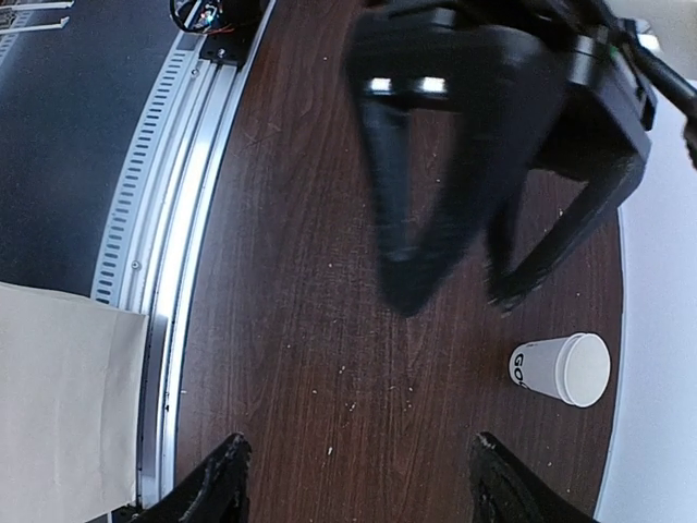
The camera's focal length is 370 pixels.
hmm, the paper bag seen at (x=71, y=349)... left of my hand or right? left
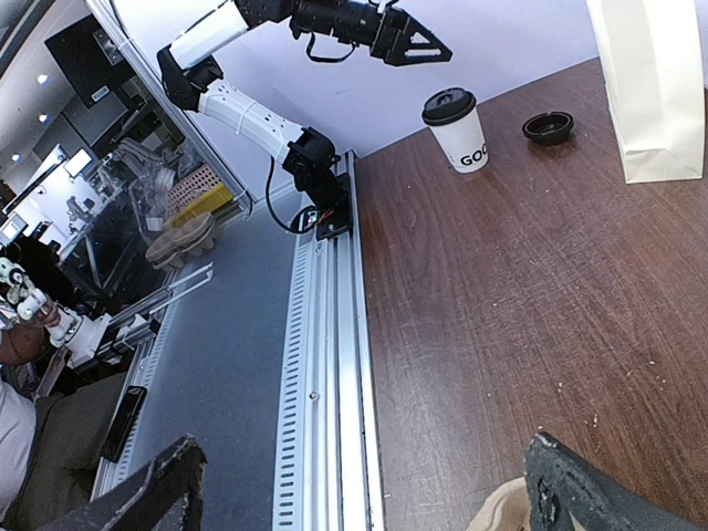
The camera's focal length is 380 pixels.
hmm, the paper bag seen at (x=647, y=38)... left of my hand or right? right
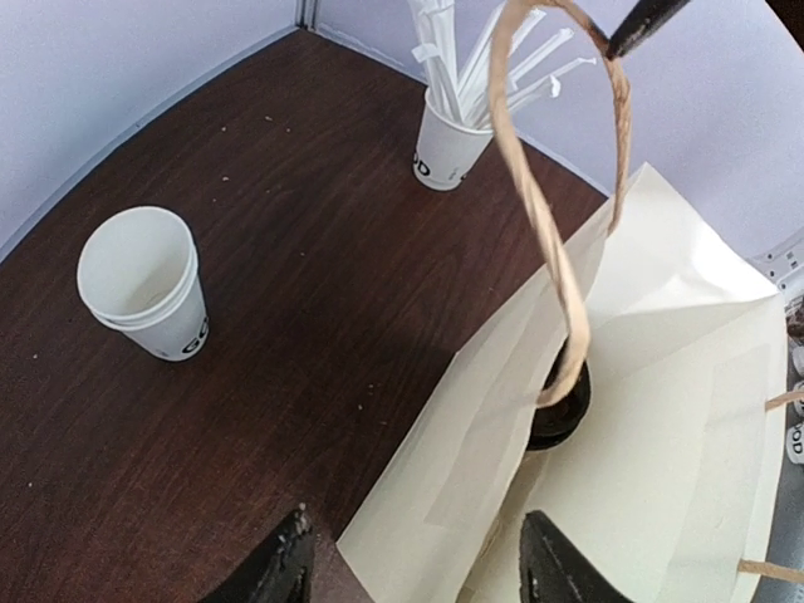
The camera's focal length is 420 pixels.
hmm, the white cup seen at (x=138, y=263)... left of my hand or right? left
